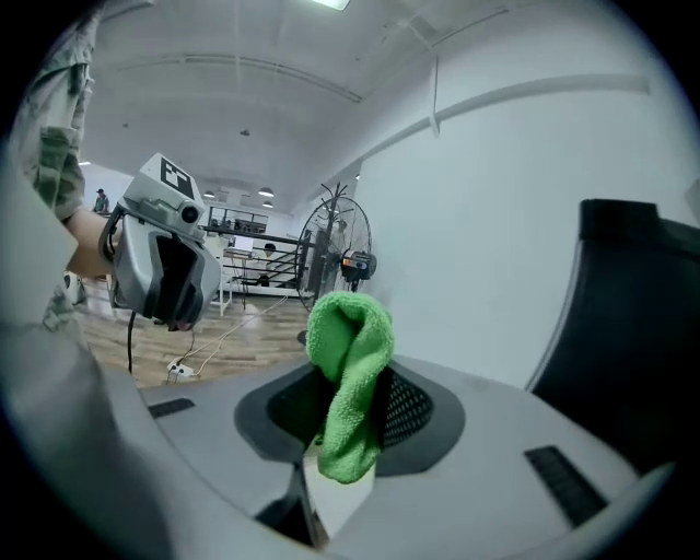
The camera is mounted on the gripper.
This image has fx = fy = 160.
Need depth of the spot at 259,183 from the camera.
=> approximately 423.0 cm
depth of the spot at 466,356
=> approximately 60.3 cm
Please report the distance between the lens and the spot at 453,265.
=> approximately 73.0 cm
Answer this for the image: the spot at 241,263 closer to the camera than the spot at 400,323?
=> no
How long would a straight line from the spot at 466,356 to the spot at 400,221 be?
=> approximately 88.8 cm
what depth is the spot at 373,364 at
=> approximately 7.1 cm
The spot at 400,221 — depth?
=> approximately 108.7 cm
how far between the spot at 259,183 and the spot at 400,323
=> approximately 541.8 cm
